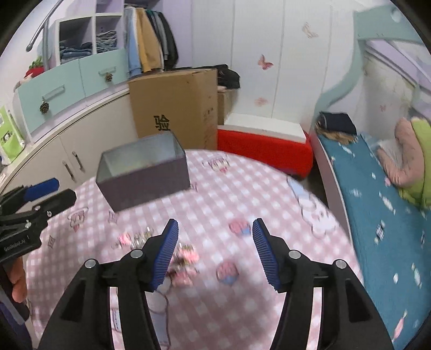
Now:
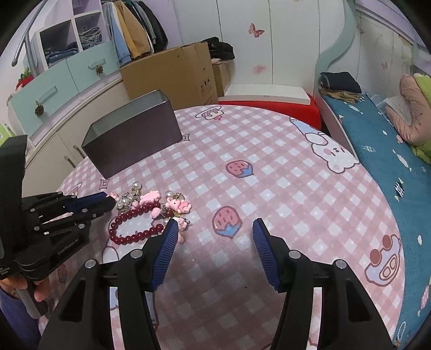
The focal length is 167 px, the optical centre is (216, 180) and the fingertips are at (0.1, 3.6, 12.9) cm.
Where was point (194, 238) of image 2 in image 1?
[201, 284]
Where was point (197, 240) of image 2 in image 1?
[204, 285]
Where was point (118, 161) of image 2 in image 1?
[128, 198]
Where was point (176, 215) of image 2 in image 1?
[187, 264]
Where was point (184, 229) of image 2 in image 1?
[193, 276]
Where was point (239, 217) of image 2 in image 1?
[236, 270]
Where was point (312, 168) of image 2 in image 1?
[298, 231]
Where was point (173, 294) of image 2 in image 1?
[183, 323]
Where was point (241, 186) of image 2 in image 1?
[240, 244]
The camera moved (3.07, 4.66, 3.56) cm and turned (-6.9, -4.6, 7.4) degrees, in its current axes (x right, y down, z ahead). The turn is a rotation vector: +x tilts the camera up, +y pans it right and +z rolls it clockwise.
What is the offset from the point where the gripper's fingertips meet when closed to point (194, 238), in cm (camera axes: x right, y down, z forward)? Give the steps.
Match in image 1: (201, 284)
Lens distortion: noticeable, but triangulation still works here
Without the rotation = (201, 284) rotated by (6.9, 4.6, -7.4) degrees = (226, 258)
Disparity in x = 226 - 194 = 32 px
Pixels from centre = 226 - 216 = 10 px
Depth = (focal length * move right - pixels from centre * move ahead) / disparity = (167 * 3.07 - 10 * 3.56) / 32 = (512.69 - 35.6) / 32 = 477.09 / 32 = 14.9 cm
Right of the camera ≈ -2.0 cm
Down from the camera ≈ 5.4 cm
From the fingertips = (right, down, depth) - fingertips = (-2.0, 5.4, 14.9) - (0.1, 3.6, 12.9) = (-2.1, 1.8, 2.0) cm
Would closing now pinch that exact spot? no
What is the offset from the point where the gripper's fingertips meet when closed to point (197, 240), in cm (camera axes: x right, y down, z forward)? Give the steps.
Match in image 1: (204, 285)
Lens distortion: noticeable, but triangulation still works here
Without the rotation = (204, 285) rotated by (6.9, 4.6, -7.4) degrees = (229, 259)
Disparity in x = 229 - 197 = 32 px
Pixels from centre = 229 - 216 = 13 px
Depth = (focal length * move right - pixels from centre * move ahead) / disparity = (167 * 3.07 - 13 * 3.56) / 32 = (512.69 - 46.28) / 32 = 466.41 / 32 = 14.6 cm
Right of the camera ≈ -1.7 cm
Down from the camera ≈ 5.5 cm
From the fingertips = (right, down, depth) - fingertips = (-1.7, 5.5, 14.6) - (0.1, 3.6, 12.9) = (-1.8, 1.9, 1.7) cm
Would closing now pinch that exact spot? no
